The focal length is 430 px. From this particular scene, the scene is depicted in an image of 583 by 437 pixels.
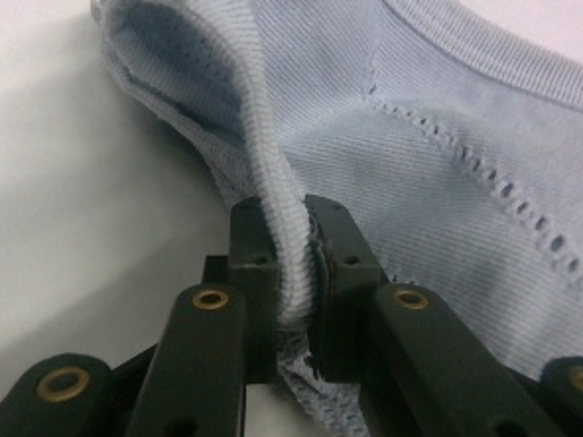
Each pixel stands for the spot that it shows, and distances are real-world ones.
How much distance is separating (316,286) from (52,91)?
9.2 centimetres

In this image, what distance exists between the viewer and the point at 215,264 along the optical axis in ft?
0.295

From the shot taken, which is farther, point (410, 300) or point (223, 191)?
point (223, 191)

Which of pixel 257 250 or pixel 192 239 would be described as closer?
pixel 257 250

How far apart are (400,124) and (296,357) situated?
10.6 cm

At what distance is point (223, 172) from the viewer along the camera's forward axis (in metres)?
0.105

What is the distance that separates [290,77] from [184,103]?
4.8 centimetres

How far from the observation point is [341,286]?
81 millimetres

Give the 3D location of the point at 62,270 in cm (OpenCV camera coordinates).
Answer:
(-5.5, 1.2, 9.6)

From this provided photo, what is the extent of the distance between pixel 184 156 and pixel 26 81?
0.168ft

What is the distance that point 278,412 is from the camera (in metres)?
0.091

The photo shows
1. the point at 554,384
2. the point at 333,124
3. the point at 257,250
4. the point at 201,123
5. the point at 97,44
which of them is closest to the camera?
the point at 554,384

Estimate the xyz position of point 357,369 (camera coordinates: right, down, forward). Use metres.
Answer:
(0.012, 0.029, 0.084)

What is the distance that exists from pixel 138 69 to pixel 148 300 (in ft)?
0.186

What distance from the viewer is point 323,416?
9.1 cm

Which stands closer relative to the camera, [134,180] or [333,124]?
[134,180]

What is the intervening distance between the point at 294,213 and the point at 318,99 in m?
0.076

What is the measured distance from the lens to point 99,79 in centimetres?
12.3

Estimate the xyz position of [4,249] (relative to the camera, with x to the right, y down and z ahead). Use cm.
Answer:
(-6.7, 0.7, 9.3)

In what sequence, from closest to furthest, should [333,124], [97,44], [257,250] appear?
[257,250] → [97,44] → [333,124]

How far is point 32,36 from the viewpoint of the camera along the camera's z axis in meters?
0.119

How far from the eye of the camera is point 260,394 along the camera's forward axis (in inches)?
3.54

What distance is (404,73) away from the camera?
187mm
